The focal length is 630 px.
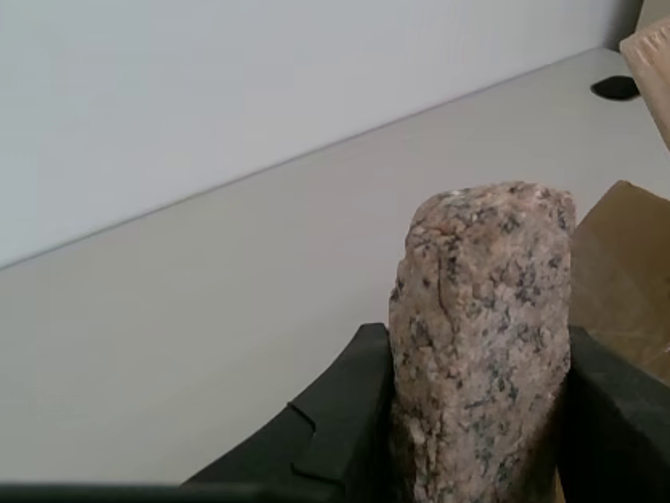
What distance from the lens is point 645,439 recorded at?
0.209 ft

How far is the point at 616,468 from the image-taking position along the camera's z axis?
7.1 centimetres

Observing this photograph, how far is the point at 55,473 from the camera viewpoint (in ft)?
1.180

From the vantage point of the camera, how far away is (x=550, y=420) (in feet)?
0.281

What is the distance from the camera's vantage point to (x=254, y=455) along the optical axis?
6.5cm

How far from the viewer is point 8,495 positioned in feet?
0.125

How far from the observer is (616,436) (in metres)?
0.070

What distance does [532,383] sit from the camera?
0.272ft
